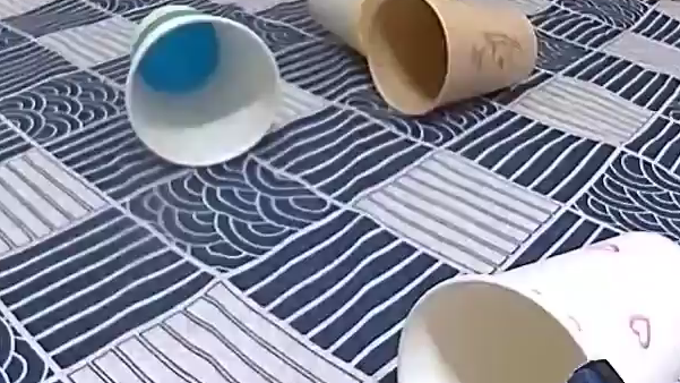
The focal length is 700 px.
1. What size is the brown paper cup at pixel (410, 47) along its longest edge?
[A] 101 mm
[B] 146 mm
A
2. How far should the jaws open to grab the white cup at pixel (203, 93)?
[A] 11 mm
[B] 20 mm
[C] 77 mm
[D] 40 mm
C
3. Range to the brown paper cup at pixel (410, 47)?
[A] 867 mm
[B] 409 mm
B
